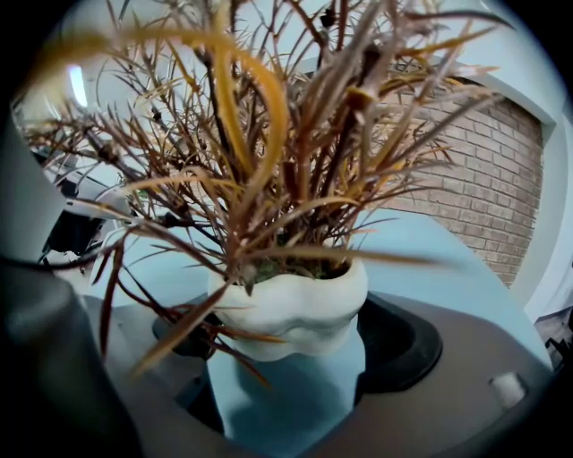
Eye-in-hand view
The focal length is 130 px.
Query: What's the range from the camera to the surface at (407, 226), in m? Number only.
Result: 0.321
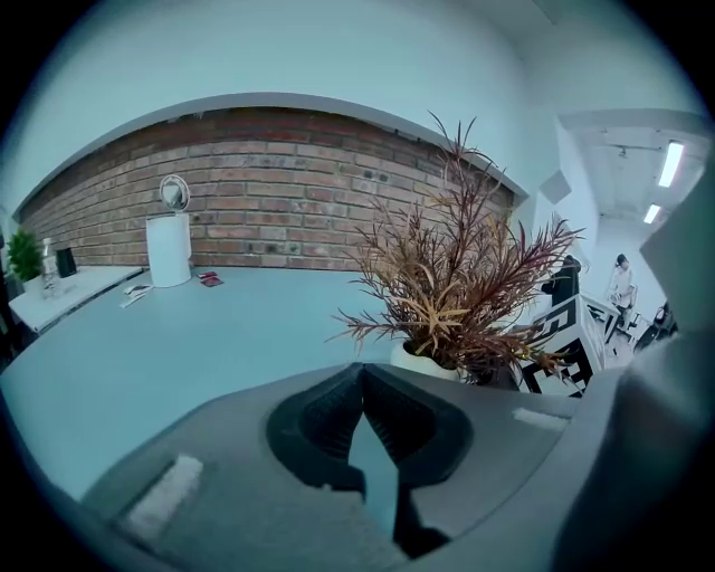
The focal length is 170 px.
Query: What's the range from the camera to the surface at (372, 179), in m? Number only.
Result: 0.659
